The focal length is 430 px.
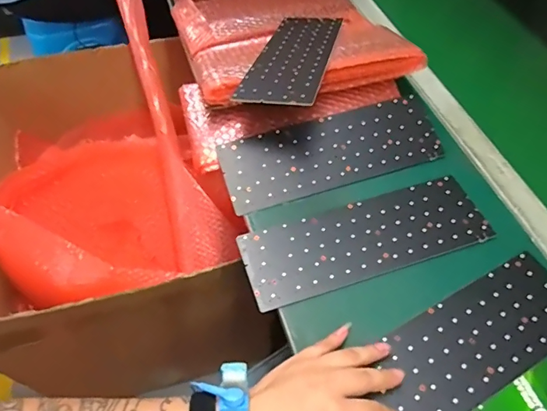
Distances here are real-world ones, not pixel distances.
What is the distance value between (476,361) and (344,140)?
0.944 ft

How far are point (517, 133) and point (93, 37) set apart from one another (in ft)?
3.850

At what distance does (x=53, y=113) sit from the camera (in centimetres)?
100.3

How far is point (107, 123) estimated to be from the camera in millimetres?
1089

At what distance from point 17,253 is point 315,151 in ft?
1.848

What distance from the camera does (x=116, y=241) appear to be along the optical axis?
2.716 feet

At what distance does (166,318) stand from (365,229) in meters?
0.459

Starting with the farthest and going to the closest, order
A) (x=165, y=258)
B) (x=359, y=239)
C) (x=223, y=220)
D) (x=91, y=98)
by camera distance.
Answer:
(x=91, y=98)
(x=165, y=258)
(x=223, y=220)
(x=359, y=239)

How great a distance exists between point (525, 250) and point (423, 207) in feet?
0.383

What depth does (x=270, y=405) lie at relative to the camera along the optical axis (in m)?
0.340

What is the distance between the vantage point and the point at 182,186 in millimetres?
788

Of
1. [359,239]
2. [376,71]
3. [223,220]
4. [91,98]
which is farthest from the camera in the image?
[91,98]

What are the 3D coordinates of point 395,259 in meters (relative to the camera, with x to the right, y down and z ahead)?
(0.134, 0.059, 0.479)

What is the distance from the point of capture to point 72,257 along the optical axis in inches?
29.00

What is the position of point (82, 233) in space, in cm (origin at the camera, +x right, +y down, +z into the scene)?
(-36.6, 5.4, 82.5)

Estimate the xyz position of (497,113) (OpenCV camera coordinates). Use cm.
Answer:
(56.8, -23.4, 110.4)

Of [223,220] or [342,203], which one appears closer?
[342,203]

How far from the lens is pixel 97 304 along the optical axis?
63.3cm

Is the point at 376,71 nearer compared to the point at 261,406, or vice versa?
the point at 261,406

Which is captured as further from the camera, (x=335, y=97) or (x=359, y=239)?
(x=335, y=97)

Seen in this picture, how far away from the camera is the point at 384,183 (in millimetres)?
537

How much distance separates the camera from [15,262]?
0.751 m

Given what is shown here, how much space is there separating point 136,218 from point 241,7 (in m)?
0.449
